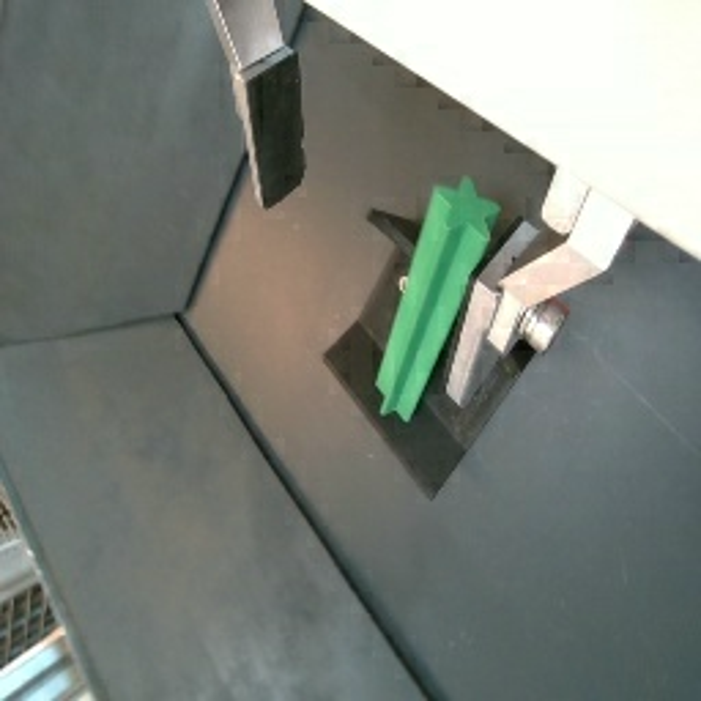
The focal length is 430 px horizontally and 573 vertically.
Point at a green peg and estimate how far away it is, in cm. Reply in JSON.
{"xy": [431, 302], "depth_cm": 25.0}
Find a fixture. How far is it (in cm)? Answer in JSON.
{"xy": [412, 425], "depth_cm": 33.3}
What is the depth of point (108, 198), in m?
0.415
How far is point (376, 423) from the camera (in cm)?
33.1
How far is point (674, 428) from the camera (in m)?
0.267
